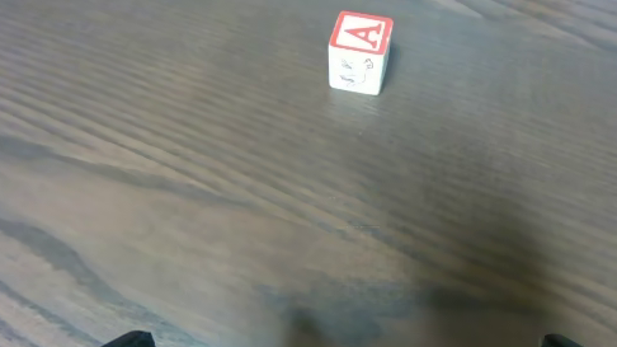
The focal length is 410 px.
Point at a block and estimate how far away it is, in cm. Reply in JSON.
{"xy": [362, 31], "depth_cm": 22.2}
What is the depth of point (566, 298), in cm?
18.9
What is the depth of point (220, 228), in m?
0.202
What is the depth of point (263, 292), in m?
0.188
